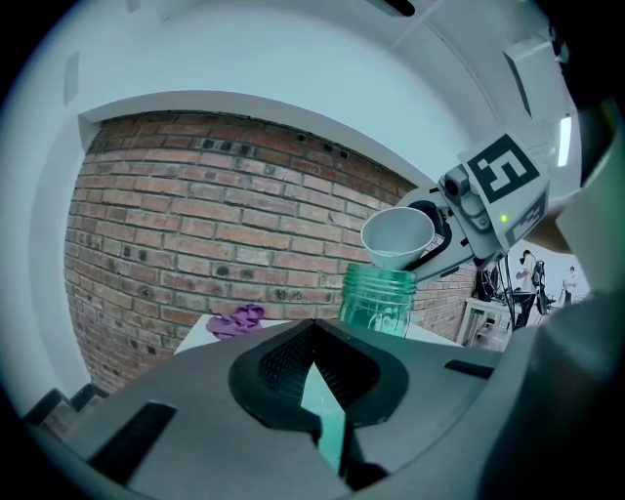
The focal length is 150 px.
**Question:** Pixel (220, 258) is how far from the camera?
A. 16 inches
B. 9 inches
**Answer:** A

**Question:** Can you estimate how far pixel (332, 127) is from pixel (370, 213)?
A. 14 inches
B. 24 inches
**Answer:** A

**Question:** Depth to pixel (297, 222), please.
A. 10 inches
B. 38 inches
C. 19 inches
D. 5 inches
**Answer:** C

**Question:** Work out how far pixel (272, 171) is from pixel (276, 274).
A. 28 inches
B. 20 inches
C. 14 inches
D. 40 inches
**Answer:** C

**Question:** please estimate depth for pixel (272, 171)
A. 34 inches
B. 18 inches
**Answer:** B

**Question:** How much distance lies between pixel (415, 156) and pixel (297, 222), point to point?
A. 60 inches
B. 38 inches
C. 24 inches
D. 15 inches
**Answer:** C

